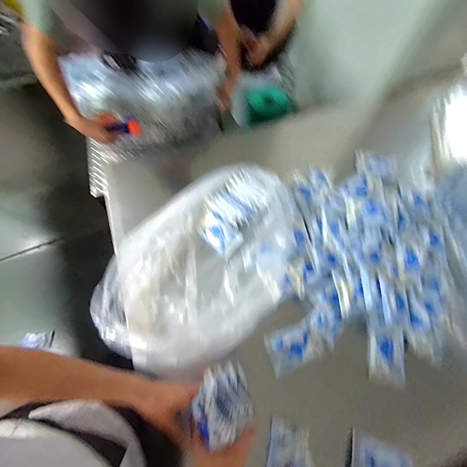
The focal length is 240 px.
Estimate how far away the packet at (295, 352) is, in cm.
60.3
